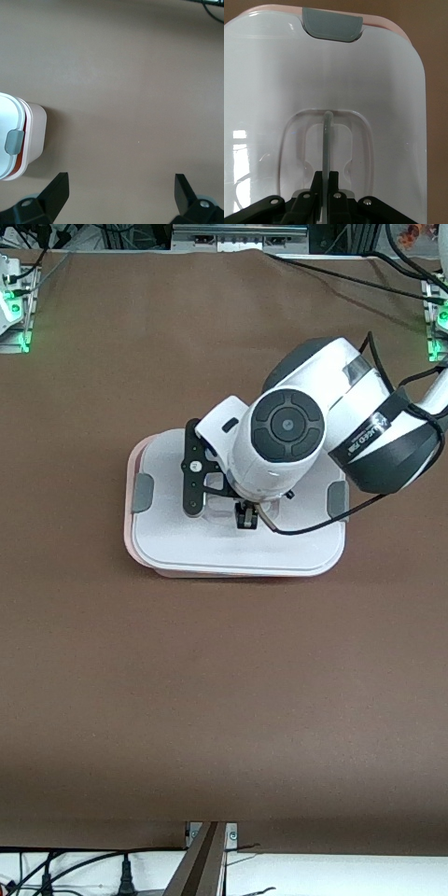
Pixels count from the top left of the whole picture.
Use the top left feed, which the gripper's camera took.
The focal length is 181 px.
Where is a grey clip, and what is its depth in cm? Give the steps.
Position in the image: (14, 141)
Endpoints: (11, 155), (16, 129)
Apparent size = sqrt((16 - 11)^2 + (155 - 129)^2) = 26 px
Physical size ≈ 7.1 cm
Depth = focal length * physical size / apparent size = 181 * 7.1 / 26 = 49.4 cm
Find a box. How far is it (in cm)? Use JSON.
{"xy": [34, 135], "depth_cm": 52.4}
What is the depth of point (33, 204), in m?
0.105
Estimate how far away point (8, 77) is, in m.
0.634
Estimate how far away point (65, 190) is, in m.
0.149
